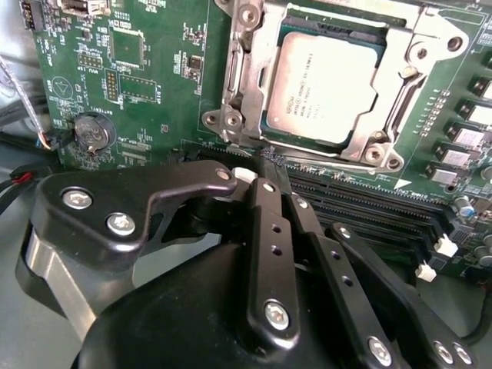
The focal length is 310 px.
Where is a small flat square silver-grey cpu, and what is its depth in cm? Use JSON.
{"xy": [327, 85], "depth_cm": 12.9}
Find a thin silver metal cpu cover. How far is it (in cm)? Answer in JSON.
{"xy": [250, 69], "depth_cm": 13.3}
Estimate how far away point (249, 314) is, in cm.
6.1
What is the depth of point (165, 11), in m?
0.134
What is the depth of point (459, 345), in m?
0.083
